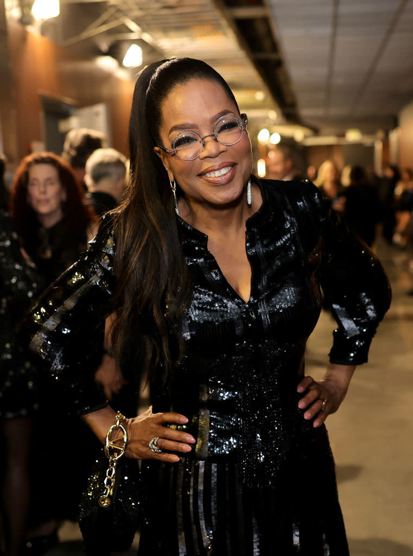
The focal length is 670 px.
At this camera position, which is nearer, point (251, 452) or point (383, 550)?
point (251, 452)

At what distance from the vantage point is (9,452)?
269 centimetres

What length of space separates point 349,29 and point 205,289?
7587mm

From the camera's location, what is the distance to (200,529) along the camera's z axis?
1.38 m

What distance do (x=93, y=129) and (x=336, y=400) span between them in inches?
277

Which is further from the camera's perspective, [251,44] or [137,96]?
[251,44]

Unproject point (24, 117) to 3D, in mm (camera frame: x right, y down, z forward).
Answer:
(-1747, -1541, 6410)

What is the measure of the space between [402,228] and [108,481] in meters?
11.1

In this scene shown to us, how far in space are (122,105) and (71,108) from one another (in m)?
2.24

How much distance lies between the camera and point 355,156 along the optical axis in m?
31.8

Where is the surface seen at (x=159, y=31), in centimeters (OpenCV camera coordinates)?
(-61, -322, 872)

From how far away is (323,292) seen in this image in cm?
167

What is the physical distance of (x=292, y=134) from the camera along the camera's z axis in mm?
26828

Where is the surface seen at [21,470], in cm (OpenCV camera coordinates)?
(-75, 78, 272)

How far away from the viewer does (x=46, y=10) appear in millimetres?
5820

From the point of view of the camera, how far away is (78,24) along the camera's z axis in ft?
26.0

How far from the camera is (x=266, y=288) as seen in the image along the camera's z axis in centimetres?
138

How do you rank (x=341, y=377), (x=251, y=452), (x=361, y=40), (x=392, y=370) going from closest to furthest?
(x=251, y=452) → (x=341, y=377) → (x=392, y=370) → (x=361, y=40)

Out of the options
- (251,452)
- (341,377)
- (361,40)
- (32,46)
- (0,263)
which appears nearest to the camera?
(251,452)

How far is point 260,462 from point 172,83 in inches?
31.3

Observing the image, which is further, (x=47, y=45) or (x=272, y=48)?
(x=272, y=48)

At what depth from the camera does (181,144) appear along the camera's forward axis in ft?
4.44

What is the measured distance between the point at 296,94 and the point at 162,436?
559 inches
